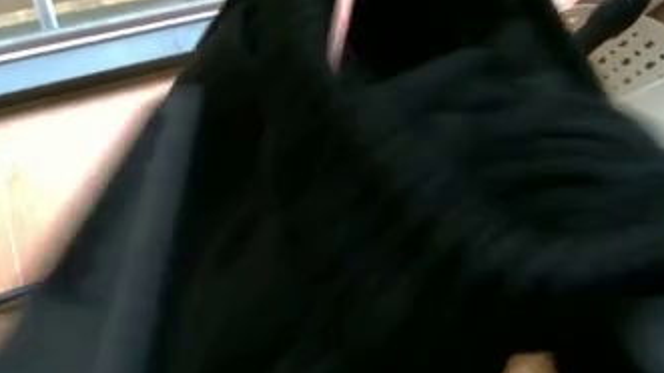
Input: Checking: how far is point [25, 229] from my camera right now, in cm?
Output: Its depth is about 107.4 cm.
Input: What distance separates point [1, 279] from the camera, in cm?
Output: Point [1, 279] sits about 104.8 cm away.
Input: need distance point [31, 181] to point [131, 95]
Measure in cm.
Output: Approximately 23.1 cm.
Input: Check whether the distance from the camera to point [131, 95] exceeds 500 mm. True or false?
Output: True.
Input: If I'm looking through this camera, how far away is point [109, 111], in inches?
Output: It's 45.6 in away.
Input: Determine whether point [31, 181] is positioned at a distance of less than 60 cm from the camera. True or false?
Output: False.
